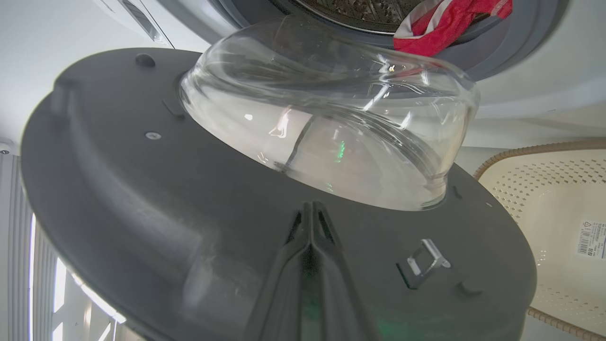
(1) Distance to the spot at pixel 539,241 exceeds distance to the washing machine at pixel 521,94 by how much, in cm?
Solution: 5.2 centimeters
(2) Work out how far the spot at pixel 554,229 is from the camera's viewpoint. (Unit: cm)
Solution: 33.4 centimeters
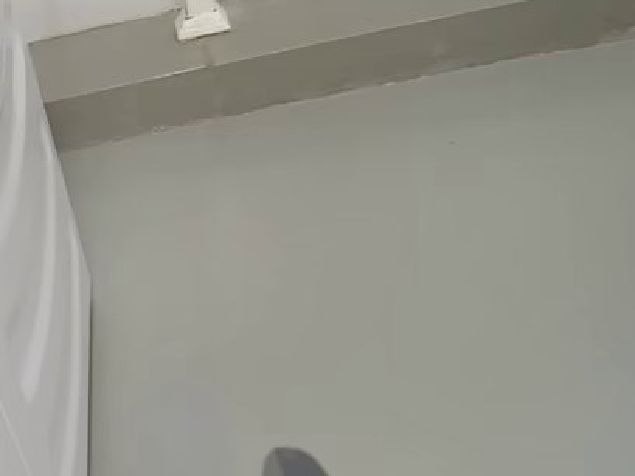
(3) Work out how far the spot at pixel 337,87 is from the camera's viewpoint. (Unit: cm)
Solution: 113.8 centimeters
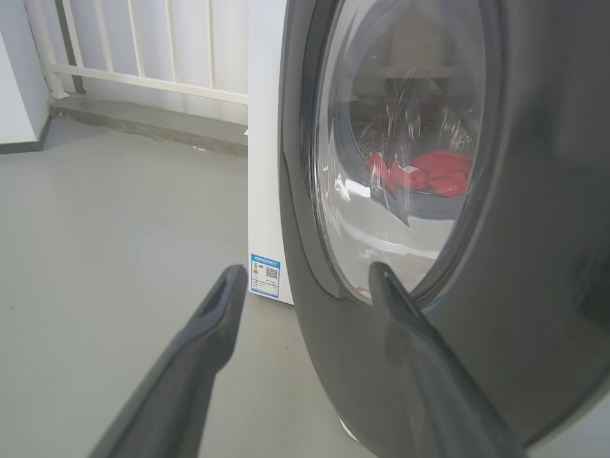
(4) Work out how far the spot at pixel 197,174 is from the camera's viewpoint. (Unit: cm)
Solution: 126.5 centimeters
